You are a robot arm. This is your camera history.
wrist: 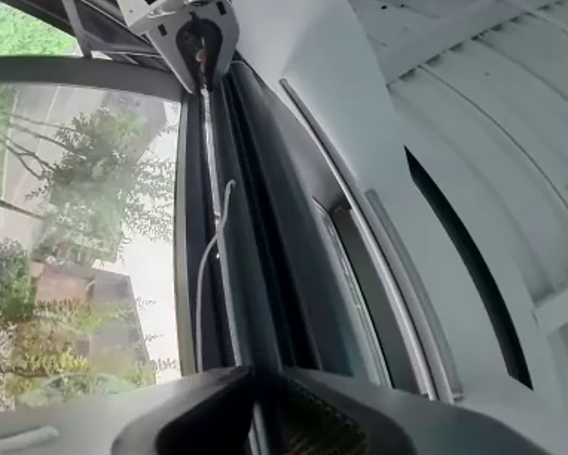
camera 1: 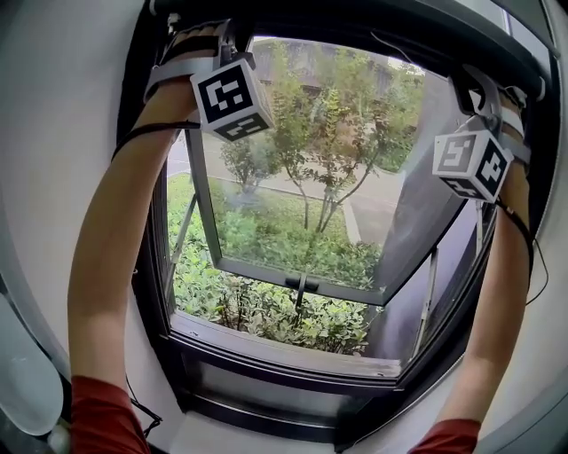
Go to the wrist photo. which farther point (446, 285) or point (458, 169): Point (458, 169).
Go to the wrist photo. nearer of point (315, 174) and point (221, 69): Point (221, 69).
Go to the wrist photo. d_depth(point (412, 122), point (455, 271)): 0.607 metres.
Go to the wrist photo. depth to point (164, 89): 0.360 metres.
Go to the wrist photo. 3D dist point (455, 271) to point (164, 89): 0.885 metres.
